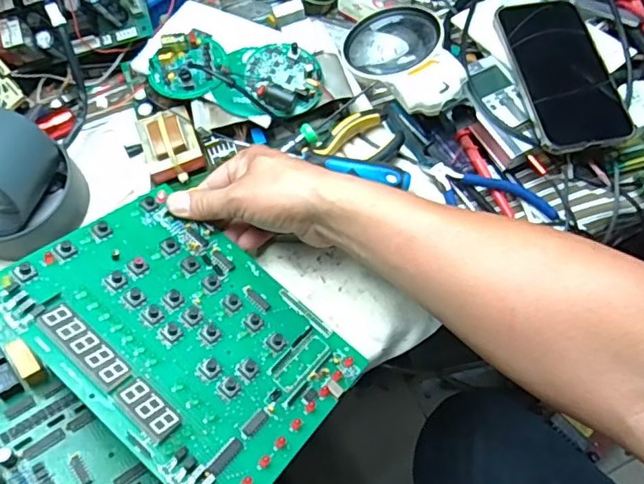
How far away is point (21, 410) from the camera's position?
1.237ft

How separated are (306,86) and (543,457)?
0.430 meters

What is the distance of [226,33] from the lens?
509 mm

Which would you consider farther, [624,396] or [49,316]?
[49,316]

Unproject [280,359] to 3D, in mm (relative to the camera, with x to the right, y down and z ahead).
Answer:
(-29, 82, 377)

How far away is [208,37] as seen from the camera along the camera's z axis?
498mm

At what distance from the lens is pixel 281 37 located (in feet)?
1.676

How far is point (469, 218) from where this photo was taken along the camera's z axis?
1.079ft

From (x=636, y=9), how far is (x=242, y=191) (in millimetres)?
392

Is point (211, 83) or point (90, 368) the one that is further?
point (211, 83)

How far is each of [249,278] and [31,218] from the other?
19.1 cm

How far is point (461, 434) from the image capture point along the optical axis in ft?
1.944

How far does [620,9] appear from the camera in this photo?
493 mm

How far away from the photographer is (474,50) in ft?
1.728

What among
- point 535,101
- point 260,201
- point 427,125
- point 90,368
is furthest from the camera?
point 427,125

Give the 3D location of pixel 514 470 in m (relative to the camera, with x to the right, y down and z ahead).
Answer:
(0.198, 0.234, 0.550)

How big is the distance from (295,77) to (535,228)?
0.261 m

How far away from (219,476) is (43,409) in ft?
0.501

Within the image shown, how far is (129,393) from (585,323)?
0.258 metres

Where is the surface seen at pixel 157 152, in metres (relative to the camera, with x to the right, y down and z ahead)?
(-0.142, -0.077, 0.468)

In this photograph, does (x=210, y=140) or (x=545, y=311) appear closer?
(x=545, y=311)

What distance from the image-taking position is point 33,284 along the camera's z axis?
1.134 ft

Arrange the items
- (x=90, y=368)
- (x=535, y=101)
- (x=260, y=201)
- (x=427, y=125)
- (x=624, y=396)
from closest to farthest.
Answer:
(x=624, y=396)
(x=90, y=368)
(x=260, y=201)
(x=535, y=101)
(x=427, y=125)
